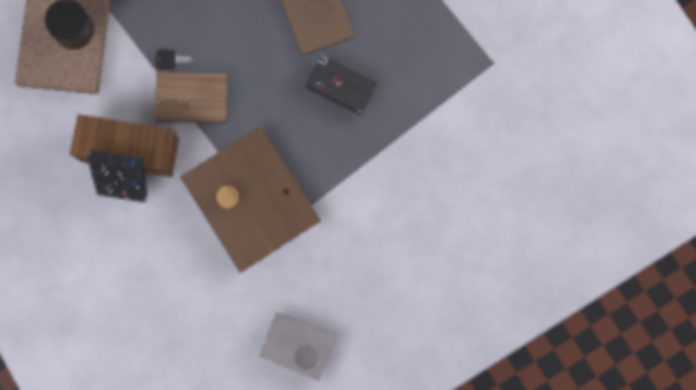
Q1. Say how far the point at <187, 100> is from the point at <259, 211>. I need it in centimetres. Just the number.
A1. 14.6

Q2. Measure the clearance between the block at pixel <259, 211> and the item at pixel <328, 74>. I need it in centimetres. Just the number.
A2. 6.8

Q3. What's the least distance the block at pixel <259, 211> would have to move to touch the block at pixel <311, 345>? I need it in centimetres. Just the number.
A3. 5.5

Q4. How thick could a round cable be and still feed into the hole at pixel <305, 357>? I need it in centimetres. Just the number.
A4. 2.5

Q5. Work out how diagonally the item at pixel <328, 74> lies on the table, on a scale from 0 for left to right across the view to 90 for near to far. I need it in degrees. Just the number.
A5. 26

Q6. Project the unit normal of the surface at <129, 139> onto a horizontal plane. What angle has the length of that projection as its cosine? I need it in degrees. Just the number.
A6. 90

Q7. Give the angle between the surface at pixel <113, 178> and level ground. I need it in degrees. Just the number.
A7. 74

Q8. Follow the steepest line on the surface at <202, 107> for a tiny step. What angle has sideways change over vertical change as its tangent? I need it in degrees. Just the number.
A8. 89

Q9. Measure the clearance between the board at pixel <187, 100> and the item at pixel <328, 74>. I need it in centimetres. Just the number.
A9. 8.7

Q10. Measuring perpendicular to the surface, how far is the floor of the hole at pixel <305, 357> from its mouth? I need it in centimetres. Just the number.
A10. 0.9

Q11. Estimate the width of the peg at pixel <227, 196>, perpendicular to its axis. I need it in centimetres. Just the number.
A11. 2.3

